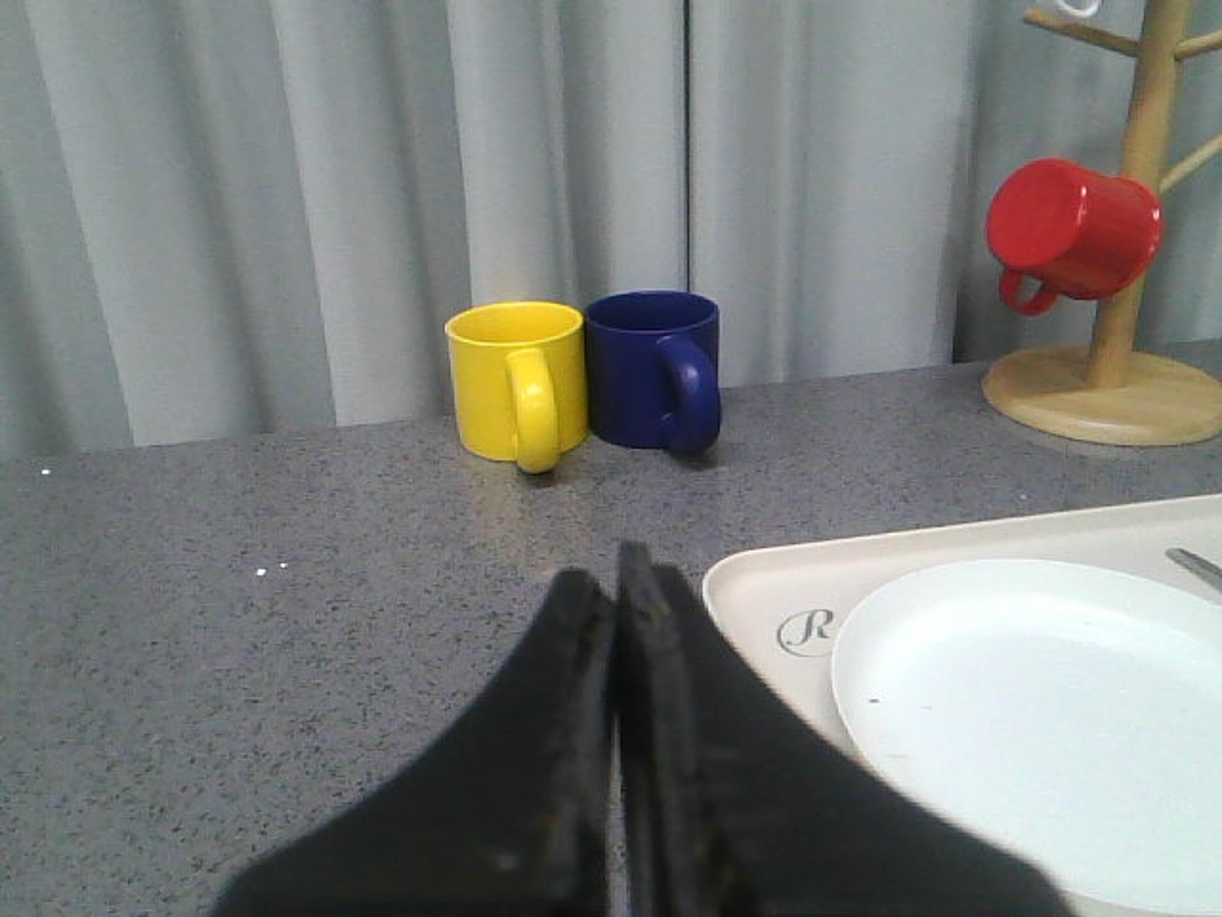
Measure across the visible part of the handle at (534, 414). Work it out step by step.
Physical span: about 7.3 cm
Edges: (528, 348), (540, 470)
Apparent span = sqrt((540 - 528)^2 + (470 - 348)^2) = 123 px
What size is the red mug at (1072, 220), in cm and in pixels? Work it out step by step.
Physical span: about 8.5 cm
Edges: (1057, 159), (1092, 298)
Apparent span = sqrt((1092 - 1057)^2 + (298 - 159)^2) = 143 px
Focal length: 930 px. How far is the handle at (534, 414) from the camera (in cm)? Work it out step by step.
Distance from the camera = focal length * physical span / apparent span = 930 * 7.3 / 123 = 55.2 cm
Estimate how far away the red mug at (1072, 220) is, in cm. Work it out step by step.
Distance from the camera = focal length * physical span / apparent span = 930 * 8.5 / 143 = 55.3 cm
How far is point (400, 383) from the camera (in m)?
0.665
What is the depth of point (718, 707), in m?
0.082
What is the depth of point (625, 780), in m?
0.114
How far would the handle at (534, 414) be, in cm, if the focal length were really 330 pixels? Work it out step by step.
Distance from the camera = focal length * physical span / apparent span = 330 * 7.3 / 123 = 19.6 cm
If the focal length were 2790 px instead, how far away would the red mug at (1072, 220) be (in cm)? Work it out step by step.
Distance from the camera = focal length * physical span / apparent span = 2790 * 8.5 / 143 = 165.8 cm
